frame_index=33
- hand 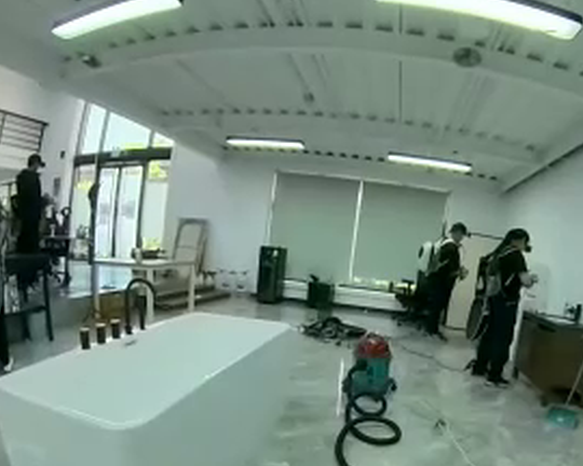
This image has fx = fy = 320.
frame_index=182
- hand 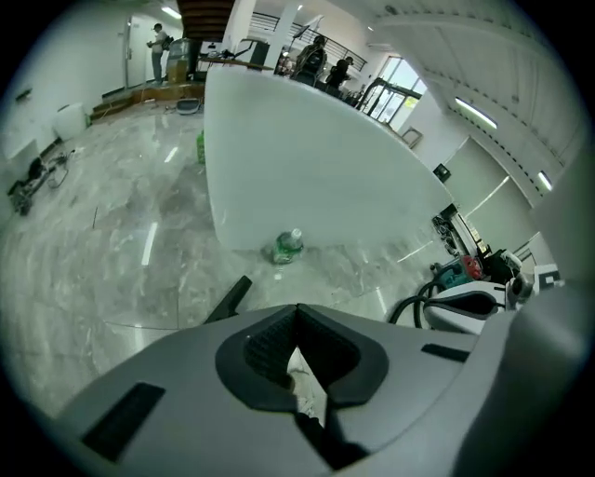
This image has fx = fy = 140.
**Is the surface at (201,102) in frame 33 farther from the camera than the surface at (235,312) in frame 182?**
Yes.

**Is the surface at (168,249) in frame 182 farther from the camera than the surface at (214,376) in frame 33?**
No.

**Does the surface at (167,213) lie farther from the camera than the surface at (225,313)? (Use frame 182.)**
Yes.

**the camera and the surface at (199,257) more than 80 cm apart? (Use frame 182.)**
No.

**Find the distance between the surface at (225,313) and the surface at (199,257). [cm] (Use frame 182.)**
27 cm.

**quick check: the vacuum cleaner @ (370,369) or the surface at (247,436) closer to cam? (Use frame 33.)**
The surface at (247,436).

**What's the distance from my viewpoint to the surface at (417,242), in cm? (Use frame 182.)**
129 cm.

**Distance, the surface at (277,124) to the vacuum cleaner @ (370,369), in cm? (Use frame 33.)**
396 cm.

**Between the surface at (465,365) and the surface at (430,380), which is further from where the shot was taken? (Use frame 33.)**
The surface at (465,365).

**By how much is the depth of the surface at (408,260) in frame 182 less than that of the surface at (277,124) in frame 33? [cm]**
417 cm.

